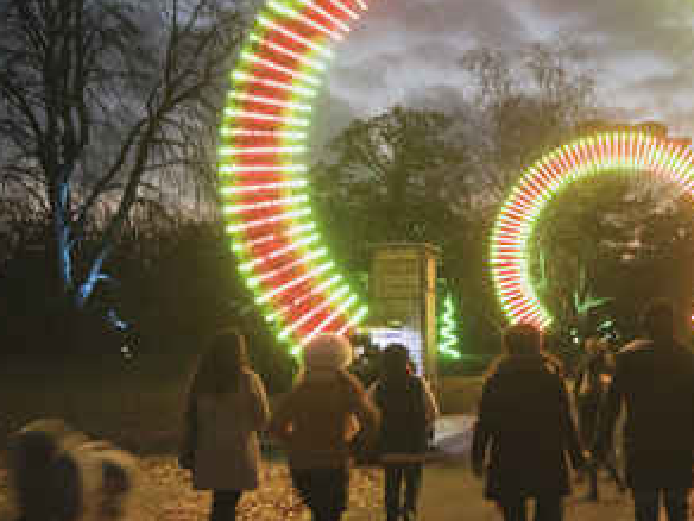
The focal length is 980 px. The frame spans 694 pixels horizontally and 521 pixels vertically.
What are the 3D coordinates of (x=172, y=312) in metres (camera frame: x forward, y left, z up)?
(45.66, 7.79, -2.38)

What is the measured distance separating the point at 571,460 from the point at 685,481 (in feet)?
2.75

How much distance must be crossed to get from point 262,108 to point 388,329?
7564 millimetres

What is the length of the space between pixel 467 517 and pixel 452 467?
12.3ft

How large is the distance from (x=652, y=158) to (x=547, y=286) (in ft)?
65.0

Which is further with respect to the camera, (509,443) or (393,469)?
(393,469)

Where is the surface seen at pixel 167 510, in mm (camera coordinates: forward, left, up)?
(10742, 1886, -2670)

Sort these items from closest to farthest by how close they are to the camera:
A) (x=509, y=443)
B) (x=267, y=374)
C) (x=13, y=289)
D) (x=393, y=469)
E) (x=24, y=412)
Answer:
1. (x=509, y=443)
2. (x=393, y=469)
3. (x=267, y=374)
4. (x=24, y=412)
5. (x=13, y=289)

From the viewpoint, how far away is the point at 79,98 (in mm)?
28260

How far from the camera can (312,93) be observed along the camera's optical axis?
954 cm

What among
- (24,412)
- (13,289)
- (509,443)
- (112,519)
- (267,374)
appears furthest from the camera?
(13,289)

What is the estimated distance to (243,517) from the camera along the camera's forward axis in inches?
396

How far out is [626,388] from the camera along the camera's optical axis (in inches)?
257

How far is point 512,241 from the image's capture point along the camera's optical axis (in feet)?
68.2

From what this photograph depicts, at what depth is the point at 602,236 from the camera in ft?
155

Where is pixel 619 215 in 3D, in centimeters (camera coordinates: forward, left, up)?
(4981, -1424, 237)

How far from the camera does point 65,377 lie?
3400 centimetres

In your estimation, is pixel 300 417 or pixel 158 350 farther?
pixel 158 350

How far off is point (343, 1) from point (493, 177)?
34.9m

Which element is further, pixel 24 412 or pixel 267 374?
pixel 24 412

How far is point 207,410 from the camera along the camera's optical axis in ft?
23.9

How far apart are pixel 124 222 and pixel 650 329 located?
2396 centimetres

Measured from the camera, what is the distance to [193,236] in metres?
42.2
